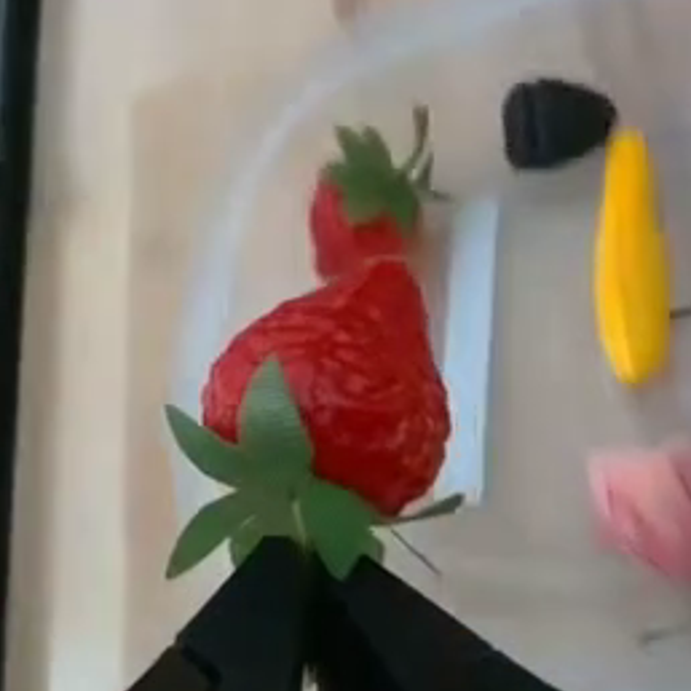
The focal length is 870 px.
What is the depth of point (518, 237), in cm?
23.1
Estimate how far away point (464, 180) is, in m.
0.243
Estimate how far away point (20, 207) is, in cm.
34.5
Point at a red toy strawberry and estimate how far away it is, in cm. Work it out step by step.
Pixel: (370, 191)
Edge pixels: (311, 203), (430, 183)
Size in pixels = √((430 − 311)² + (203 − 183)²) = 121 px
Physical size ≈ 3.3 cm
Distance = focal length × physical size / size in pixels = 870 × 3.3 / 121 = 23.7 cm
